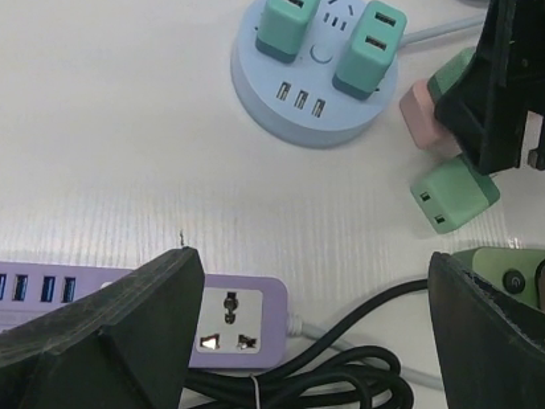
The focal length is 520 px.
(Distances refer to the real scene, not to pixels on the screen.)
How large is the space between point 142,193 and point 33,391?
254 millimetres

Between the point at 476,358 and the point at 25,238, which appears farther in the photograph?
the point at 25,238

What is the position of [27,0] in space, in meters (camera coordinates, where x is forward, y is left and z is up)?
(0.332, 0.149, 0.125)

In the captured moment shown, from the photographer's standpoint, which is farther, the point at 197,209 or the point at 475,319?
the point at 197,209

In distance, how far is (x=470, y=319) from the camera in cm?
9.8

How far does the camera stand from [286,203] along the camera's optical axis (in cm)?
33.3

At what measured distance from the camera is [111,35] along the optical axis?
1.107ft

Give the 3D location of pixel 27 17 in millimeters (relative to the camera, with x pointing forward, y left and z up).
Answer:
(330, 148, 114)

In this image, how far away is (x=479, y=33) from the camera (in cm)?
39.7

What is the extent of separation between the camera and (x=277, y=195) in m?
0.333

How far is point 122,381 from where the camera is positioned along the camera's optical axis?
9.7cm

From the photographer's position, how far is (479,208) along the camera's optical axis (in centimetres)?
32.9

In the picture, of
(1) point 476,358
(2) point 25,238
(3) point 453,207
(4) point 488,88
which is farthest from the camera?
(3) point 453,207

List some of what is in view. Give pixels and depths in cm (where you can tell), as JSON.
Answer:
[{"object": "purple strip", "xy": [240, 310], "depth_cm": 28.2}, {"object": "coiled black cable", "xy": [299, 397]}]

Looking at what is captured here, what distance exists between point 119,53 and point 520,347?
12.39 inches

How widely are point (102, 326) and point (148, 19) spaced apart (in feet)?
0.965

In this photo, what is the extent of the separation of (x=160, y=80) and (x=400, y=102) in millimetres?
163

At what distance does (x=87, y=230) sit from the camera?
0.307m
